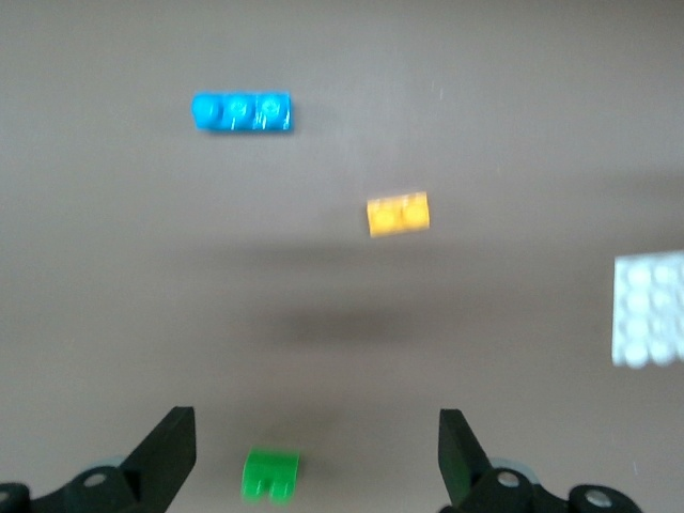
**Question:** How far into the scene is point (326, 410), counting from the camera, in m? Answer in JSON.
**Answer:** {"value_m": 0.51}

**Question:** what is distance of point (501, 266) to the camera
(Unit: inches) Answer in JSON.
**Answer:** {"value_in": 19}

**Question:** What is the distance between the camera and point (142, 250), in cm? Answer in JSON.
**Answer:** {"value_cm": 47}

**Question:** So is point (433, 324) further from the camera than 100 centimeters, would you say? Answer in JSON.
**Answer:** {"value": false}

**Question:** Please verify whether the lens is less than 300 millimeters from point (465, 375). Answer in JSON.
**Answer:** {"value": false}

